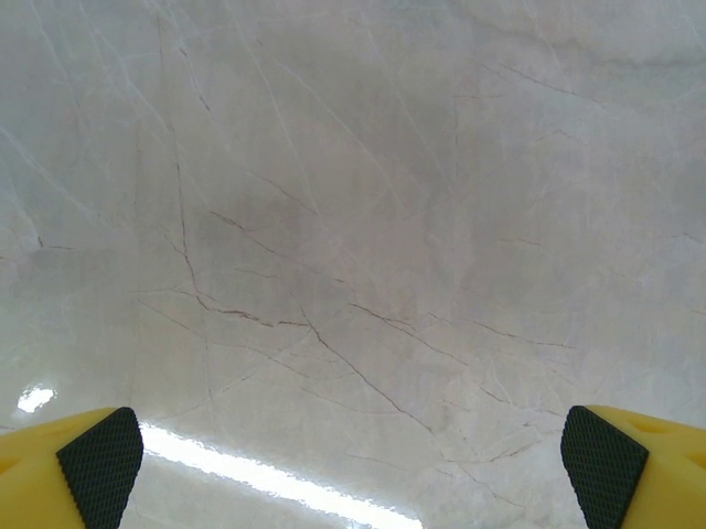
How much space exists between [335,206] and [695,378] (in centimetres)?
16.7

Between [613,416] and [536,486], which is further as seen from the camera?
[536,486]

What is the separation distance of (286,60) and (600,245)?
132 mm

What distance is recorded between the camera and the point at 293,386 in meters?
0.142

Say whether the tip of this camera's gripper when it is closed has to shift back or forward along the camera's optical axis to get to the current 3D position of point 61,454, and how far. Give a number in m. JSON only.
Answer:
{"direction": "back", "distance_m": 0.023}

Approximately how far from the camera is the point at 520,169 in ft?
0.504

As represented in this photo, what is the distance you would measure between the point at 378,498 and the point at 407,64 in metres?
0.149

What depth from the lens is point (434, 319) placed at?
151mm

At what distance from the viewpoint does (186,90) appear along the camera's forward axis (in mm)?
129

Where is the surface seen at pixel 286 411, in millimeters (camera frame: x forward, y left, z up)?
(142, 20, -48)

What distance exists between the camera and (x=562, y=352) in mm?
163

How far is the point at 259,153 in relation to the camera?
0.441 ft

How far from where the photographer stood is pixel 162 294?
5.18 inches

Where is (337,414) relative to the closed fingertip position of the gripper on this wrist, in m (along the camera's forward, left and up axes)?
(0.053, 0.004, -0.015)

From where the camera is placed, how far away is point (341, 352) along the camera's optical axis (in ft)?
0.475

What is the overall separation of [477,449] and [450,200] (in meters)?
0.092

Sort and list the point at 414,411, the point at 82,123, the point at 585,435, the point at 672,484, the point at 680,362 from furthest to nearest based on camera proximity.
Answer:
the point at 680,362, the point at 414,411, the point at 82,123, the point at 585,435, the point at 672,484

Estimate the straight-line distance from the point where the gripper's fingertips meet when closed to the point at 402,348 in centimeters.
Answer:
6.0

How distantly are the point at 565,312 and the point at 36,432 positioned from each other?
0.534ft

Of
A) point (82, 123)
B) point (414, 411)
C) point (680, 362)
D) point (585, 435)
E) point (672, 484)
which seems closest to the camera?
point (672, 484)

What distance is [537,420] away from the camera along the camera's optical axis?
6.44 inches

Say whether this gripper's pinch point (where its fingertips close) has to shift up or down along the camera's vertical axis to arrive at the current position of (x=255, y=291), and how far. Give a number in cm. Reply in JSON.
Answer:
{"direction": "up", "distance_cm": 2.7}

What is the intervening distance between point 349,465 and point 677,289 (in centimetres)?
14.8

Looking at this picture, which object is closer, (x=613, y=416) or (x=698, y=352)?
(x=613, y=416)

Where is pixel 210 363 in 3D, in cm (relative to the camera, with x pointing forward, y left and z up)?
(13.6, 4.3, -3.1)

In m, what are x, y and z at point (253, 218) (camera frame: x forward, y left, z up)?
(0.135, 0.029, 0.015)
